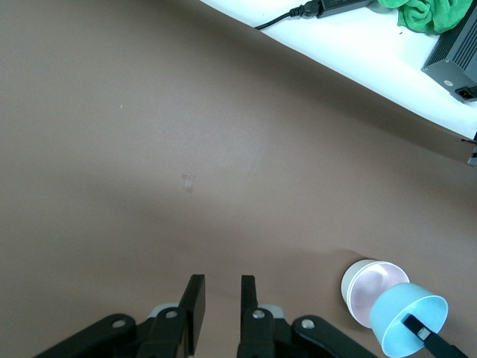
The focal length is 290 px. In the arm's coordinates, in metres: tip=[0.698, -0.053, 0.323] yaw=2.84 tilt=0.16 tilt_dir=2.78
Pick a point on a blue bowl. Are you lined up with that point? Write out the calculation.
Blue bowl: pixel (405, 300)
Spot straight below the gripper: (204, 201)
Offset right in the image ≈ 0.294 m
Offset up in the image ≈ -0.148 m
Image right, in the arm's axes = (cos(yaw), sin(yaw)) = (cos(2.84), sin(2.84)) = (-0.955, 0.297)
Image up, in the arm's axes = (-sin(yaw), cos(yaw)) = (-0.297, -0.955)
Move = offset right · image right + offset up · image up = 0.294 · (-0.955, 0.297) + (-0.148) · (-0.297, -0.955) = (-0.237, 0.229) m
Goal = tip + move = (0.698, -0.053) + (-0.237, 0.229) = (0.461, 0.176) m
Distance to move = √((-0.237)² + 0.229²) = 0.330 m
Lined up (within 0.02 m)? 0.330 ≥ 0.02, so no
